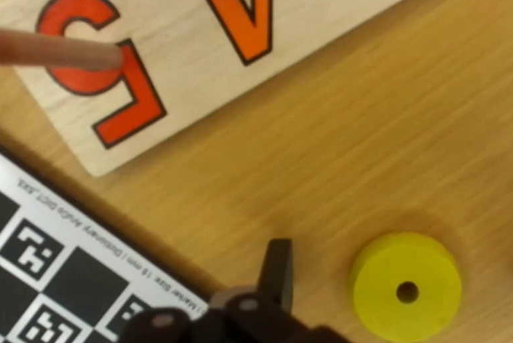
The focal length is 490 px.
[INFO] farther from camera (the wooden number board at pixel (206, 37) vs the yellow disc at pixel (404, 279)): The yellow disc.
[INFO] true width of the yellow disc at pixel (404, 279): 3.5 centimeters.
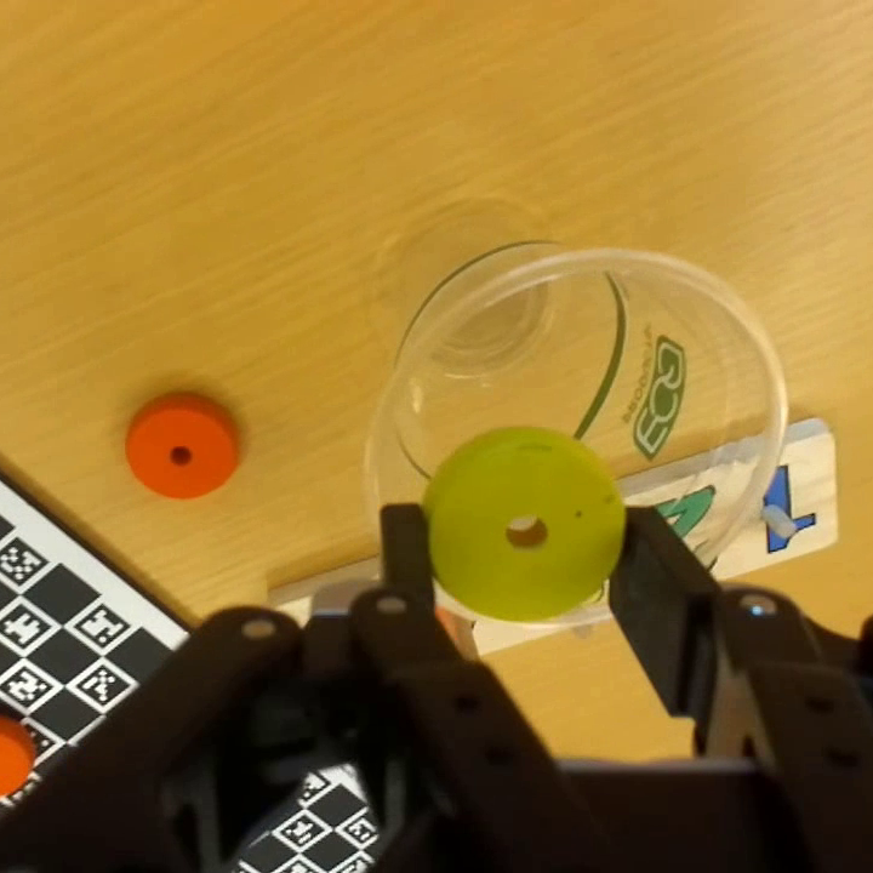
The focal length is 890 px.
[INFO] farther from camera (the yellow disc at pixel (521, 501) vs the orange disc at pixel (182, 440)): The orange disc.
[INFO] true width of the orange disc at pixel (182, 440): 3.6 centimeters.
